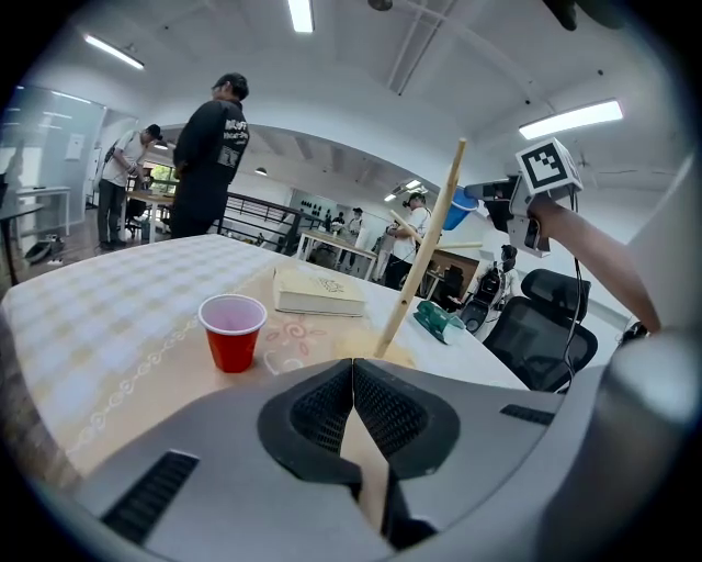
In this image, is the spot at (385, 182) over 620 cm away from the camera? nope
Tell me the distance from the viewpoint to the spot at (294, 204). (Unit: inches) 172.7 in, roughly.
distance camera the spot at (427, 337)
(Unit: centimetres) Roughly 43.5 cm.
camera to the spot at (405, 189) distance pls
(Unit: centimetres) Approximately 431.6 cm.
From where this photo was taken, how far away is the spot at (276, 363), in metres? It's 0.205 m away.
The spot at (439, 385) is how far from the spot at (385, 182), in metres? About 5.306 m, straight-line.
